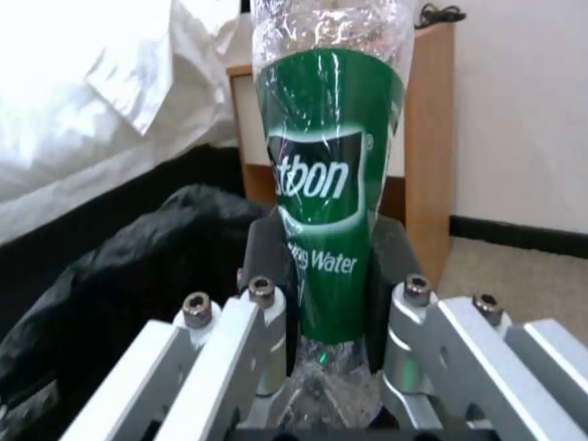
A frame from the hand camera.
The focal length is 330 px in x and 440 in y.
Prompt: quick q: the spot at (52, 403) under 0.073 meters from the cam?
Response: No.

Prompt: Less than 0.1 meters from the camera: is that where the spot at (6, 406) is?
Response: No.

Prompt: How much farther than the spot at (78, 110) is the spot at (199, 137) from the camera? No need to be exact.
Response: Approximately 0.17 meters.

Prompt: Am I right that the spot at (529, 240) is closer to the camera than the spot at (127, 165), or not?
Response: No.

